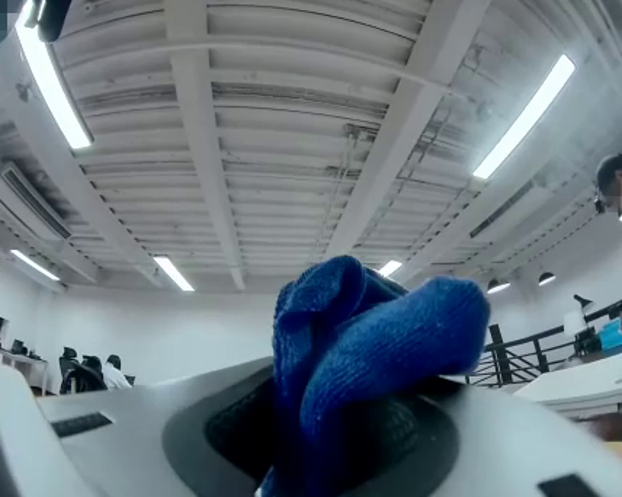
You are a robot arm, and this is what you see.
- range to the spot at column 500, row 89 (metres): 1.28
- the spot at column 310, row 285 to the spot at column 494, row 205 dist (metres): 3.24
- camera depth of the spot at column 494, row 205 (metres): 2.26
- depth of the spot at column 487, row 212 (metres): 2.41
- camera depth of the spot at column 134, row 236 (metres): 2.84
- distance camera to the spot at column 369, row 135 (metres): 1.80
- less depth (the spot at column 352, row 159 vs the spot at column 310, row 285): spot at column 310, row 285
- Euclidean the spot at column 500, row 89–the spot at column 352, row 159 (metres): 1.55
